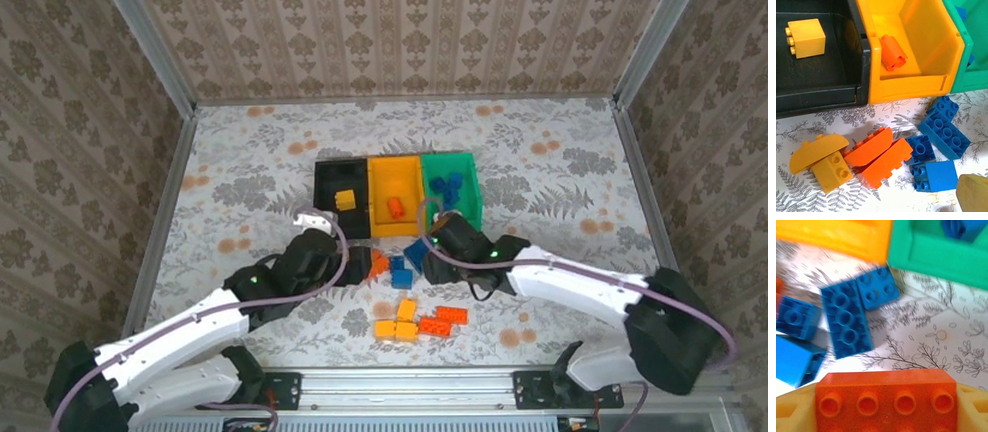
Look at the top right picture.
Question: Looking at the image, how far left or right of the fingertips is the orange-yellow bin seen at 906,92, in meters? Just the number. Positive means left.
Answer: -0.055

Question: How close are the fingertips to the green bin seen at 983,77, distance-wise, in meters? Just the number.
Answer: 0.262

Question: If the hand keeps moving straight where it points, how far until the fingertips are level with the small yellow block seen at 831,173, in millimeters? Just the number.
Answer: 73

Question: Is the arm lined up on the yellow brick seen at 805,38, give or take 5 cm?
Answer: no

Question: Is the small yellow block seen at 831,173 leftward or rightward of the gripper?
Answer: left

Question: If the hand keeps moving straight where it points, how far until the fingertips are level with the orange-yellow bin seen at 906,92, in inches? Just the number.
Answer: 6.0

